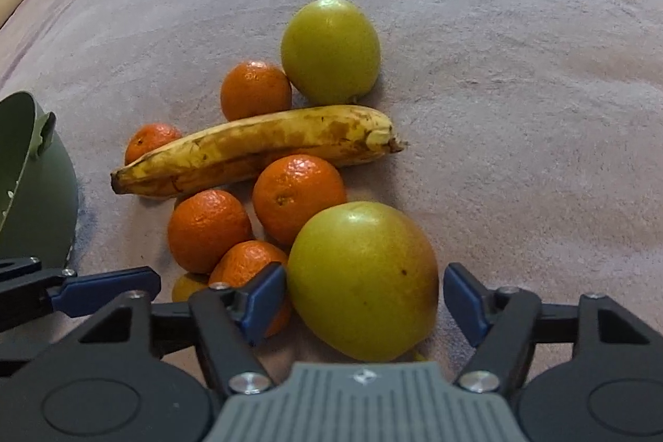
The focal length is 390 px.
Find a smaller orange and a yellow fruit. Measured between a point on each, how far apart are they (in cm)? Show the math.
Smaller orange: pixel (297, 187), depth ≈ 18.0 cm
Yellow fruit: pixel (329, 43), depth ≈ 21.9 cm
Difference in the image plane ≈ 8.3 cm
Depth difference = 21.9 - 18.0 = 3.9 cm
Distance = √(difference in the image plane² + depth difference²) = √(8.3² + 3.9²) = 9.2 cm
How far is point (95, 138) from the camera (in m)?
0.29
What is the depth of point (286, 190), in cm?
18.0
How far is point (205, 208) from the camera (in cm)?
18.0
